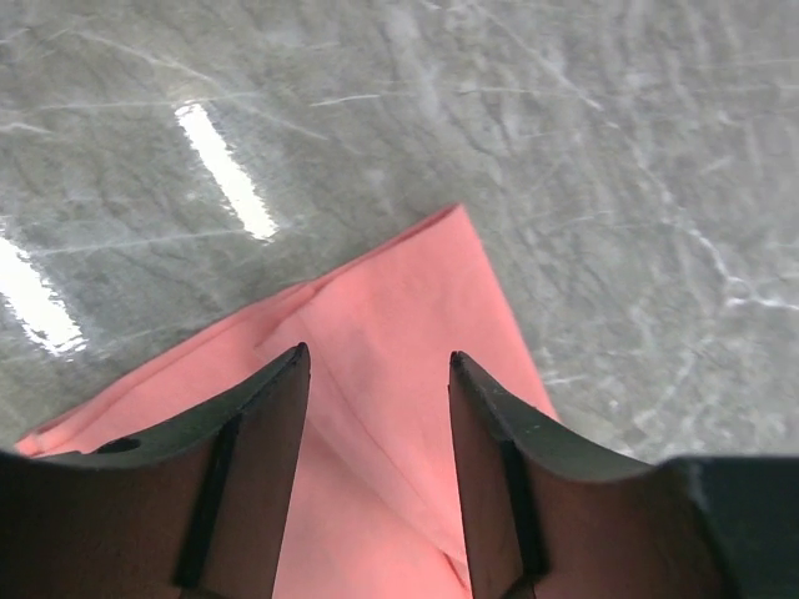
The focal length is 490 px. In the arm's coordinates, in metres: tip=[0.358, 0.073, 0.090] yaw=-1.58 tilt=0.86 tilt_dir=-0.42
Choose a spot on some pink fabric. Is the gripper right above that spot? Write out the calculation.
Pink fabric: at (372, 527)
Spot straight below the gripper: (314, 324)
Offset right in the image: about 0.031 m
Offset up in the image: about -0.108 m
Image right, in the arm's axes = (cos(yaw), sin(yaw)) = (cos(-1.58), sin(-1.58)) = (-0.009, -1.000)
Image up, in the arm's axes = (-sin(yaw), cos(yaw)) = (1.000, -0.009)
Move = offset right * image right + offset up * image up = 0.031 * (-0.009, -1.000) + (-0.108) * (1.000, -0.009) = (-0.108, -0.030) m
Goal = tip + move = (0.358, 0.073) + (-0.108, -0.030) = (0.250, 0.043) m
Length of the move = sqrt((-0.108)^2 + (-0.030)^2) = 0.112 m
Lined up (within 0.02 m)? 0.112 >= 0.02, so no
